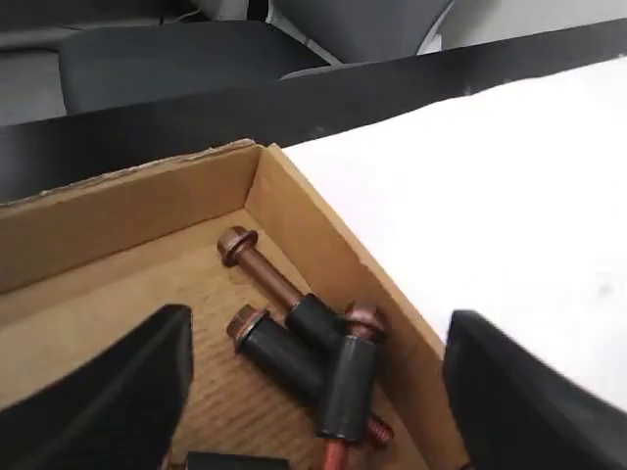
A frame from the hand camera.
**Please compute the straight-line distance between the spot at pixel x=121, y=425 and the spot at pixel x=101, y=321.
Options: 0.230 meters | 0.069 meters | 0.126 meters**
0.126 meters

**Is the separation between the spot at pixel x=602, y=147 and the camera under 0.3 meters?
Options: Yes | No**
No

**What's the camera's distance to the spot at pixel x=315, y=152?
Options: 0.184 meters | 0.288 meters**
0.288 meters

**Which sits further from the lens, the spot at pixel x=121, y=425 or the spot at pixel x=426, y=376?
Options: the spot at pixel x=426, y=376 | the spot at pixel x=121, y=425**
the spot at pixel x=426, y=376

**Is the spot at pixel x=101, y=321 more than 0.44 meters from where the picture was taken?
Options: Yes | No**
No

**Distance, the spot at pixel x=602, y=147 to the spot at pixel x=315, y=152?
Options: 0.221 meters | 0.798 meters | 0.420 meters | 0.116 meters**
0.221 meters

**Please estimate how far the spot at pixel x=426, y=376 lies from the spot at pixel x=409, y=423.**
0.027 meters

